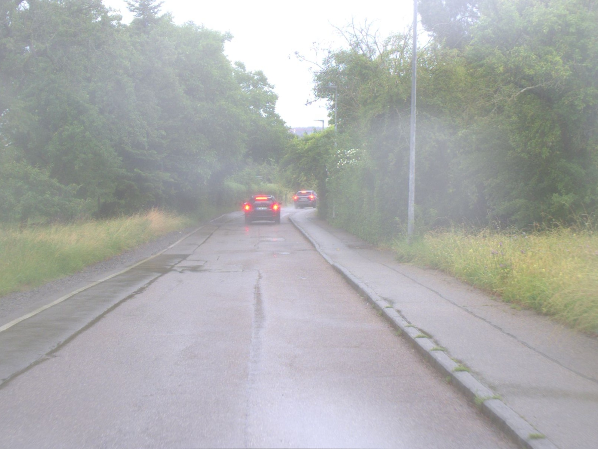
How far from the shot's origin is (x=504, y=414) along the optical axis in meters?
8.71

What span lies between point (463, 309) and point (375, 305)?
2192mm

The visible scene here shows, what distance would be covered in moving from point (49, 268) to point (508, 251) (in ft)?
30.3

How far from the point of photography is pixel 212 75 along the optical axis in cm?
6374

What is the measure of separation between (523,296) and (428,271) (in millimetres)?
6421

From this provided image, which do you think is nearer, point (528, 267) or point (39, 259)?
point (528, 267)

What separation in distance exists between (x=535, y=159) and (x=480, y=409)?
63.1ft

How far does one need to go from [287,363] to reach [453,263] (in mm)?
11863

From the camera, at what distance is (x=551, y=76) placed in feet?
84.1

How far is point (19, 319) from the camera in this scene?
1686cm

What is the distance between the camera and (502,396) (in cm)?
954

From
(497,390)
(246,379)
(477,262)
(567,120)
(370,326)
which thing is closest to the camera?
(497,390)

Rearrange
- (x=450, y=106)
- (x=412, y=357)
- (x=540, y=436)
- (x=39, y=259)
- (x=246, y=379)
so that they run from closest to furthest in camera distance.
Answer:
(x=540, y=436)
(x=246, y=379)
(x=412, y=357)
(x=39, y=259)
(x=450, y=106)

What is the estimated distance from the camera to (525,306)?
53.9 ft

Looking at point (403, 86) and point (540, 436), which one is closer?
point (540, 436)

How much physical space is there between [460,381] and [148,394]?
2.57m

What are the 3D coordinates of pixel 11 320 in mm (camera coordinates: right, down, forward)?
(-3798, 1251, 16838)

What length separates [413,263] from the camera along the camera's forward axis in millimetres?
26483

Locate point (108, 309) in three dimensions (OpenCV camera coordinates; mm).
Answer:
(-2705, 1198, 18166)

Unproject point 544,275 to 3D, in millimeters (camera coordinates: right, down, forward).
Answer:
(3161, 652, 16565)

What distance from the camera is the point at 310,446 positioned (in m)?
8.21

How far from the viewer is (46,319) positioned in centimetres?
1691

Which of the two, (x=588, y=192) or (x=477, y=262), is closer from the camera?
(x=477, y=262)
